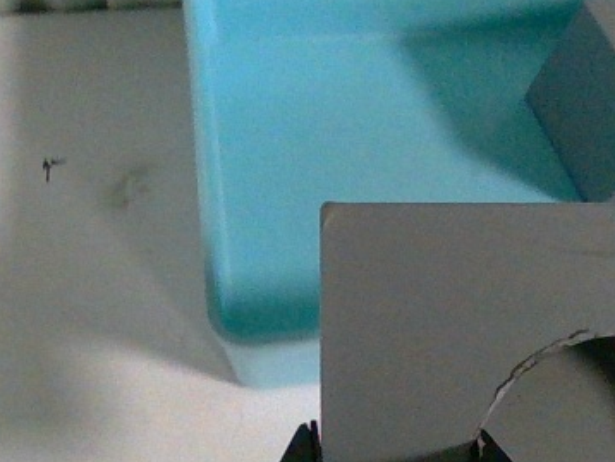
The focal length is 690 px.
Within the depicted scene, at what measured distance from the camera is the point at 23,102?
403mm

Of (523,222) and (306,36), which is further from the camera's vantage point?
(306,36)

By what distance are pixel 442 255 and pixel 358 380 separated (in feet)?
0.067

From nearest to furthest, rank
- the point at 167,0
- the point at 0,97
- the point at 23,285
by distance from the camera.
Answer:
the point at 23,285
the point at 0,97
the point at 167,0

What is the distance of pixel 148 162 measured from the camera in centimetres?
39.2

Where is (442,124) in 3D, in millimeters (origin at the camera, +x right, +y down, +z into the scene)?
(82, -64, 423)

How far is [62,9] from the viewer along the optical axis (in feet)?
1.432

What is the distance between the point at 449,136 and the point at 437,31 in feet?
0.258

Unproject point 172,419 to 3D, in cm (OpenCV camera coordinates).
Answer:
(-6.5, 9.1, 32.6)

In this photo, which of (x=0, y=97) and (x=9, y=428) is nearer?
(x=9, y=428)

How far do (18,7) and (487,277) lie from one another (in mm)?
417

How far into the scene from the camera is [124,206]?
378 millimetres

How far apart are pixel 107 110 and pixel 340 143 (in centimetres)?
13.7

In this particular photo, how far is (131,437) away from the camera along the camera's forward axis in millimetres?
321

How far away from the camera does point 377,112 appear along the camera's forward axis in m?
0.421

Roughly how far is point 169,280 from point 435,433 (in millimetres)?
285

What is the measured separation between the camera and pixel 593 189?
39.0cm

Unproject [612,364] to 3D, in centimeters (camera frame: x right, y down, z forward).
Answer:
(4.8, 2.1, 10.5)

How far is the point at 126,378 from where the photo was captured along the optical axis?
33.4 cm

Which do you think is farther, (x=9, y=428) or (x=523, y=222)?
(x=9, y=428)

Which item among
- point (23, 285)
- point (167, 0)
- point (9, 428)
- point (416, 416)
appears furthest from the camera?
point (167, 0)

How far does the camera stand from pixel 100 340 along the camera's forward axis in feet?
1.121

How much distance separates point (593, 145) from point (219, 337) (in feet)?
0.825
